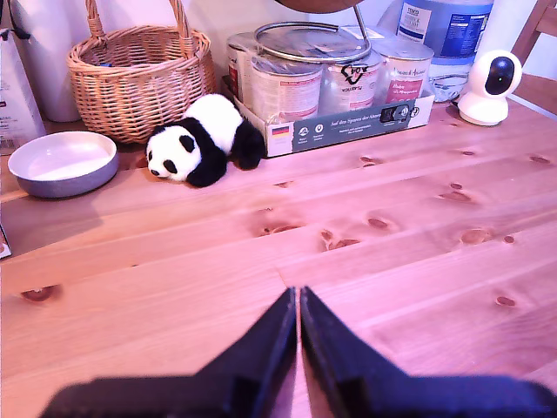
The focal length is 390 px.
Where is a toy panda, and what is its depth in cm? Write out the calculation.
Position in the image: (190, 150)
Opposite edges: (160, 178), (246, 120)
Span in pixels = √((246 - 160)² + (178 - 120)²) = 104 px
Physical span ≈ 14.5 cm
Distance from the camera = focal length × physical span / span in pixels = 390 × 14.5 / 104 = 54.4 cm
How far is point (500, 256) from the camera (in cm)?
43.5
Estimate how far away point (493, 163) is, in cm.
59.6
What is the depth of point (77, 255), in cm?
40.6
